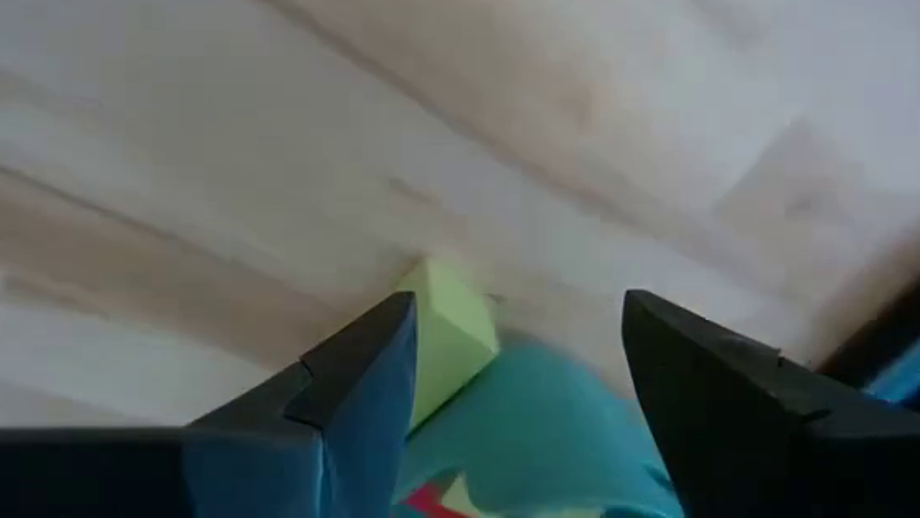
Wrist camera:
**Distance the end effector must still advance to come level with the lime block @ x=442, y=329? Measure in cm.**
Around 4.5 cm to go.

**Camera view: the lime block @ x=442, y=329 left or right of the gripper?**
Pretty sure it's left.

